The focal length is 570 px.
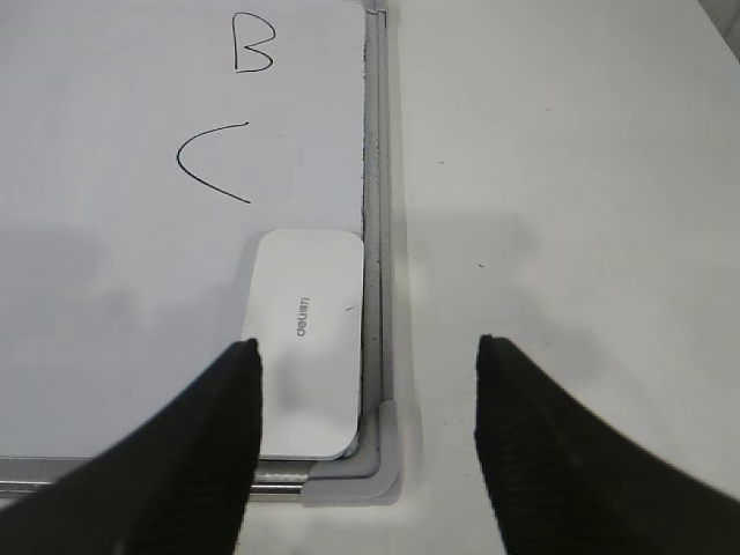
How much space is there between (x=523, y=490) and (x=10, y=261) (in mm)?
354

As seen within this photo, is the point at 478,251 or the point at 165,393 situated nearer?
the point at 165,393

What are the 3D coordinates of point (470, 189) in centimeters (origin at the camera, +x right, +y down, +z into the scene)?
(7.0, -4.8, 40.7)

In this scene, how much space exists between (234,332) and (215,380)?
23.4 centimetres

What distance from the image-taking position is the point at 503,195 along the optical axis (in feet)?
1.324

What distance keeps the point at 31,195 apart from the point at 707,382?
0.434m

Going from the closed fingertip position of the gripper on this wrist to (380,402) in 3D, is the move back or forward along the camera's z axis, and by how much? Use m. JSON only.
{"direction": "forward", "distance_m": 0.178}

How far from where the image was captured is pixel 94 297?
1.095 ft

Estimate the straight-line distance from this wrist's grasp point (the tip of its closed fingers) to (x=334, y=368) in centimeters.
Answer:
16.3

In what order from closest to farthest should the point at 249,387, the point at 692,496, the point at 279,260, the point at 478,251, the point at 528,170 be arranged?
the point at 692,496, the point at 249,387, the point at 279,260, the point at 478,251, the point at 528,170

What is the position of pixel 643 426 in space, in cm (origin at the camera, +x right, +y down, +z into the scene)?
(14.8, 9.3, 31.2)

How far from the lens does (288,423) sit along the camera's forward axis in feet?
0.877

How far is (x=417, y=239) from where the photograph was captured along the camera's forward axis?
379 mm

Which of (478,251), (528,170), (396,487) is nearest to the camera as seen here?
(396,487)

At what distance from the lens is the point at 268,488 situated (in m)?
0.272

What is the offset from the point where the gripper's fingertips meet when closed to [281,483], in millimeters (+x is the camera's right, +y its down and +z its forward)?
(-42, 83, 151)

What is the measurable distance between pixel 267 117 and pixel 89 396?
23.0 cm

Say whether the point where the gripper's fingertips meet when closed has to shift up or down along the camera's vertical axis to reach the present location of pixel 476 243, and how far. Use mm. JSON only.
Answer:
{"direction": "up", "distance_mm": 34}

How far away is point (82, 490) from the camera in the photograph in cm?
6.8

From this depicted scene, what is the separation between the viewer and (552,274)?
14.44 inches

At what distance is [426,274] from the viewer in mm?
363

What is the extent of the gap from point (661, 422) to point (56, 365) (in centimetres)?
33.1

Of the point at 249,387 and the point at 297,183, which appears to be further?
the point at 297,183

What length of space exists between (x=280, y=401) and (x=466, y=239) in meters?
0.173

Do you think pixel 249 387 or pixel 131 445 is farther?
pixel 249 387

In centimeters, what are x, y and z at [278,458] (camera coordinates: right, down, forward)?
(-4.4, 9.4, 26.6)

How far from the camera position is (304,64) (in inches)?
18.36
